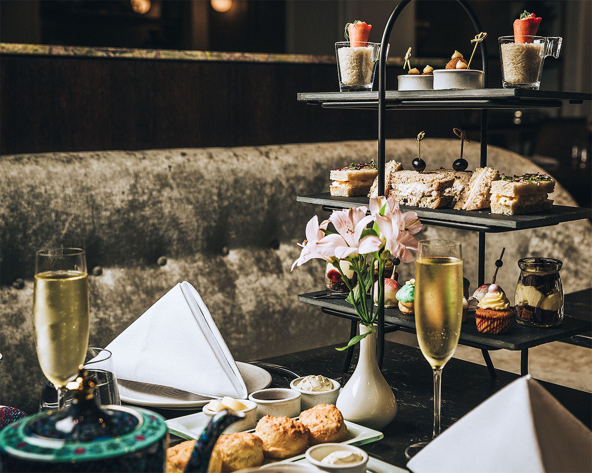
A straight line from the small glass tumbler @ (95, 375) to the white ceramic vase @ (368, 390) would be 31 cm long.
A straight line from the dessert in glass jar @ (539, 292) to pixel (426, 319) would be 29 cm long.
A straight line from the folded white napkin @ (178, 348) to the white plate @ (200, 422) would be 13 cm long.
